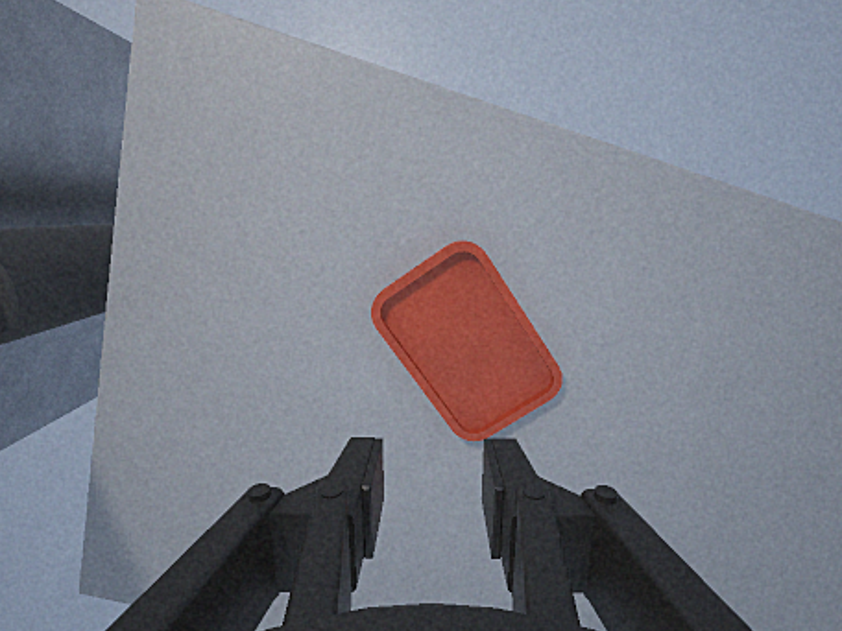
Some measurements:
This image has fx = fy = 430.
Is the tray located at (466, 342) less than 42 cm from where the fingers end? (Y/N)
Y

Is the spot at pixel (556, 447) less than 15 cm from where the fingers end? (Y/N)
N

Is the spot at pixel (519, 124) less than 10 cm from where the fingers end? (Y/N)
N

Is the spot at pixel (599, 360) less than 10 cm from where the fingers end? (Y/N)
N

